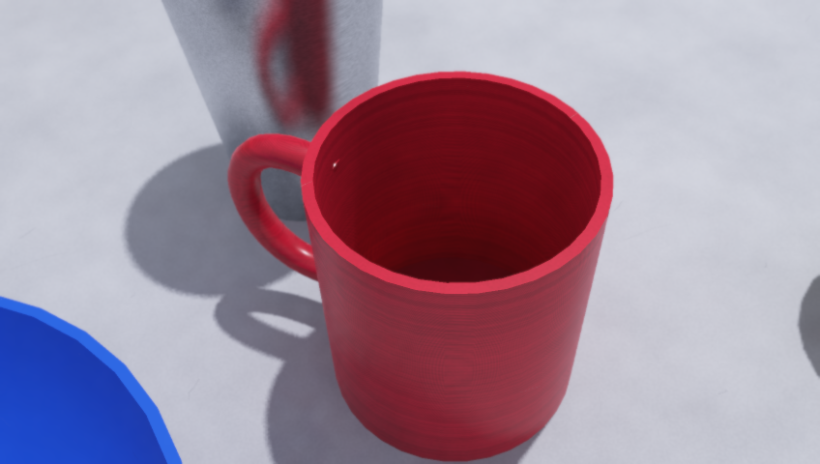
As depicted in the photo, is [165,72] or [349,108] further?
[165,72]

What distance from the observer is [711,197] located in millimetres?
311

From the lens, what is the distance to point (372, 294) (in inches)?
7.49

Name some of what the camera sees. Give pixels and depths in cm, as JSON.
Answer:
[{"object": "mug", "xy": [446, 218], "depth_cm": 27.4}]

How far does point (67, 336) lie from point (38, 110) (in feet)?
0.597

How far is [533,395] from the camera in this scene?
0.744 feet

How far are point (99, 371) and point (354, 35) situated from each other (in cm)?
12.1

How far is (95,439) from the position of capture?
0.216 metres

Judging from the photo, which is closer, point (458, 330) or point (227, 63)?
point (458, 330)

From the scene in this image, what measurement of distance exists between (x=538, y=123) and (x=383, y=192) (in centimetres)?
5.4

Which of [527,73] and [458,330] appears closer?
[458,330]

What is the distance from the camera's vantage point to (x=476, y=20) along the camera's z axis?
1.277ft

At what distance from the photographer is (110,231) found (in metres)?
0.308

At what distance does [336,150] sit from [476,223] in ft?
0.227

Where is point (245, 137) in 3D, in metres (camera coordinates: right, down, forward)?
(-0.055, -0.032, 0.274)

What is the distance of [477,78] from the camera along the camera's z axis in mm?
228

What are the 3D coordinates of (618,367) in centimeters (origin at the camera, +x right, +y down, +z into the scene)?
(6.7, 4.4, 26.4)

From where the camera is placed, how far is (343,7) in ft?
0.778
